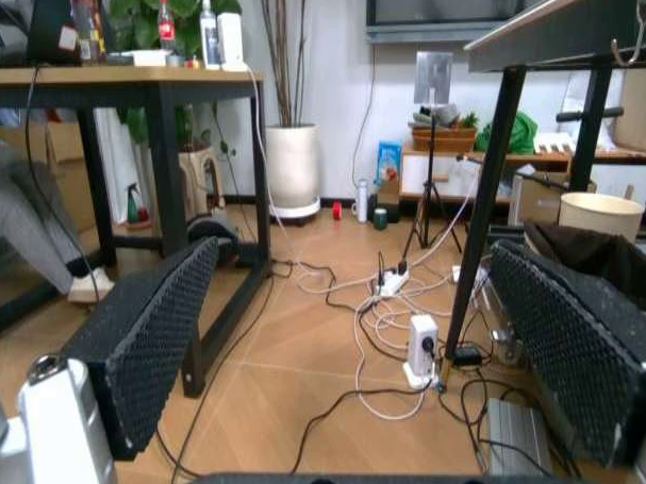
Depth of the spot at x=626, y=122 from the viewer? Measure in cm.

201.2 cm, roughly.

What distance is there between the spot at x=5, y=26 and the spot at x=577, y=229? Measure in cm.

Straight line: 335.0 cm.

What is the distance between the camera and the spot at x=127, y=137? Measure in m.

Approximately 2.311 m.

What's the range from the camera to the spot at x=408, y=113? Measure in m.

Looks like 2.401 m.

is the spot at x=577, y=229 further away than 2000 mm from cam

No.

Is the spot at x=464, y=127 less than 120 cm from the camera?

No.

